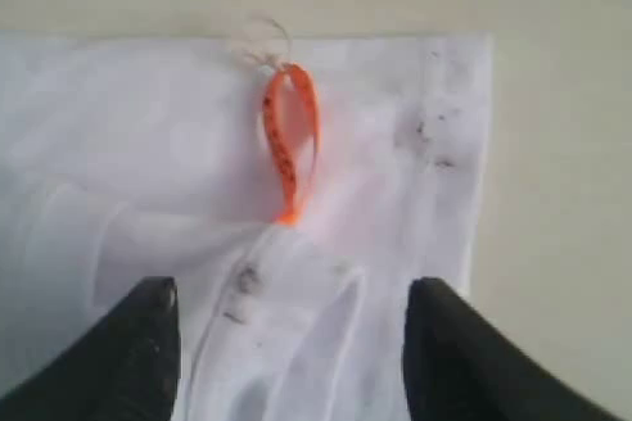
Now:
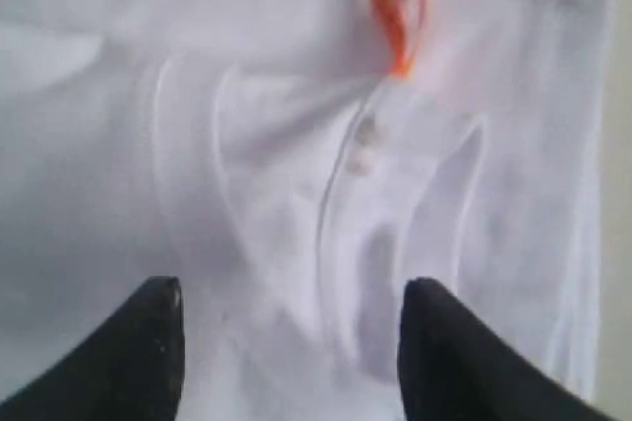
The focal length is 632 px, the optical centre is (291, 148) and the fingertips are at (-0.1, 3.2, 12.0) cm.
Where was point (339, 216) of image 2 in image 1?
[213, 367]
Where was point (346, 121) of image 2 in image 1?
[228, 266]
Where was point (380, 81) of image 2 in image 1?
[267, 228]
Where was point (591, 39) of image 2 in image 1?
[465, 197]
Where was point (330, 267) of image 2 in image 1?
out of view
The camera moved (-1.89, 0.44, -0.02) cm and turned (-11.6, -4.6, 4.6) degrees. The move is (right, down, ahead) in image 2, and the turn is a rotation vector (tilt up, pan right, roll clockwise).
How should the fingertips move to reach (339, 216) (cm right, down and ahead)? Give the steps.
Same point in image 1: (213, 367)
Lens distortion: small
Without the rotation = (213, 367) rotated by (11.6, 4.6, -4.6) degrees = (279, 234)
Shift in x = 279 - 339 = -60 px
Pixels from centre = 279 - 291 = -12 px
Depth = (focal length * move right - pixels from centre * move ahead) / shift = (632 * (-1.89) - (-12) * (-0.02)) / (-60) = (-1194.48 - 0.24) / (-60) = -1194.72 / (-60) = 19.9 cm
Right of the camera = (x - centre x) * depth / focal length = (339 - 291) * 19.9 / 632 = 1.5 cm
Down from the camera = (y - centre y) * depth / focal length = (216 - 148) * 19.9 / 632 = 2.1 cm
From the fingertips = (right, down, depth) - fingertips = (1.5, 2.1, 19.9) - (-0.1, 3.2, 12.0) = (1.6, -1.1, 7.9) cm
If I closed now, would that point be between the fingertips? no
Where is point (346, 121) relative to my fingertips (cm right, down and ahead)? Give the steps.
Same point in image 1: (228, 266)
Lens distortion: small
Without the rotation = (228, 266) rotated by (11.6, 4.6, -4.6) degrees = (284, 139)
Shift in x = 284 - 346 = -62 px
Pixels from centre = 284 - 291 = -7 px
Depth = (focal length * move right - pixels from centre * move ahead) / shift = (632 * (-1.89) - (-7) * (-0.02)) / (-62) = (-1194.48 - 0.14) / (-62) = -1194.62 / (-62) = 19.3 cm
Right of the camera = (x - centre x) * depth / focal length = (346 - 291) * 19.3 / 632 = 1.7 cm
Down from the camera = (y - centre y) * depth / focal length = (121 - 148) * 19.3 / 632 = -0.8 cm
From the fingertips = (right, down, depth) - fingertips = (1.7, -0.8, 19.3) - (-0.1, 3.2, 12.0) = (1.8, -4.0, 7.3) cm
If I closed now, would that point be between the fingertips? no
